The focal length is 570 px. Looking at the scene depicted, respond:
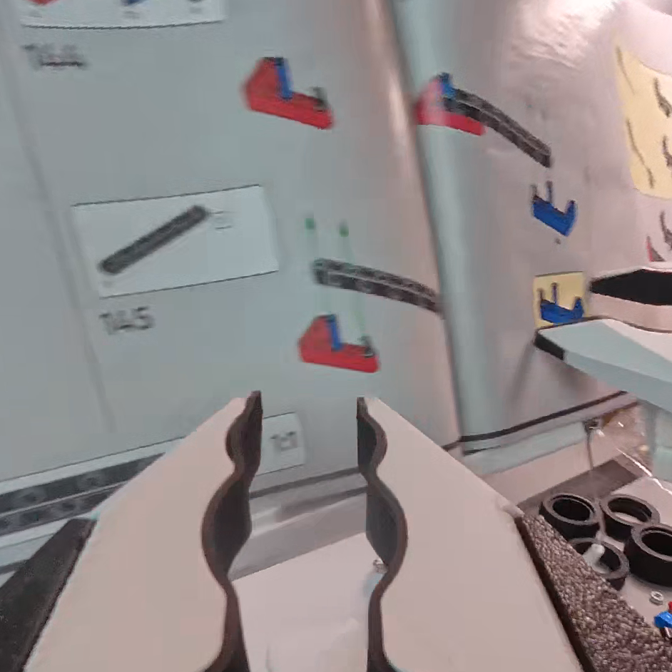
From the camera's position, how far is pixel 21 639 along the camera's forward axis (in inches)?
2.60

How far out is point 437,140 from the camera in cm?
21.7

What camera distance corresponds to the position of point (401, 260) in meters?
0.194

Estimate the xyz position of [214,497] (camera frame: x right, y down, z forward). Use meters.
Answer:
(-0.021, 0.028, 0.094)

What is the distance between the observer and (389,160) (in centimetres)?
19.9

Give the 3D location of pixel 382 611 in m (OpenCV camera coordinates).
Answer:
(0.006, 0.038, 0.072)

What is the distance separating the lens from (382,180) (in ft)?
0.642

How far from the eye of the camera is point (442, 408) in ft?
0.640

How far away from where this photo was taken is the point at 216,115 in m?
0.177

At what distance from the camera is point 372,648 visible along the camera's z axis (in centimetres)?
6.9

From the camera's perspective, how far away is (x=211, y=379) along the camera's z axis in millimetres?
166
